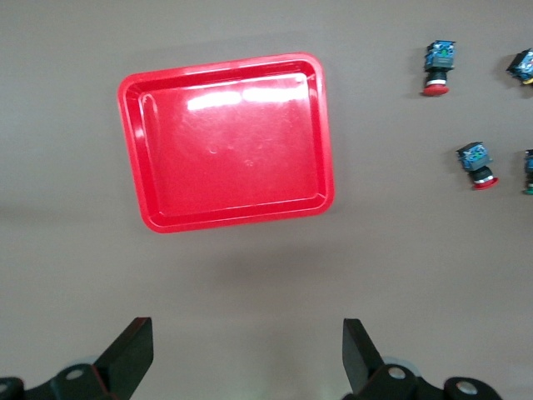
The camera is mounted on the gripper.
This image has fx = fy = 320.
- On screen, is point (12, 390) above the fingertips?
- No.
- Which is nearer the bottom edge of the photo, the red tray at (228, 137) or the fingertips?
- The fingertips are nearer the bottom of the photo than the red tray at (228, 137).
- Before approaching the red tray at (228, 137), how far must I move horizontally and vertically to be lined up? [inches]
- Approximately 2 inches to the left and 6 inches up.
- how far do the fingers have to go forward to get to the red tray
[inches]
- Around 16 inches forward.
